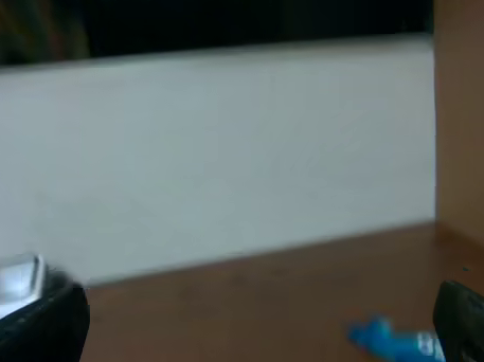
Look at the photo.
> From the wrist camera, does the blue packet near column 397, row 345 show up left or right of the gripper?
Hmm, right.
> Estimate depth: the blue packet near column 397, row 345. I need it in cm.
Somewhere near 38.7 cm.
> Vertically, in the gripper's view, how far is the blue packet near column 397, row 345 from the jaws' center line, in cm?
Estimate: 25.1 cm down.
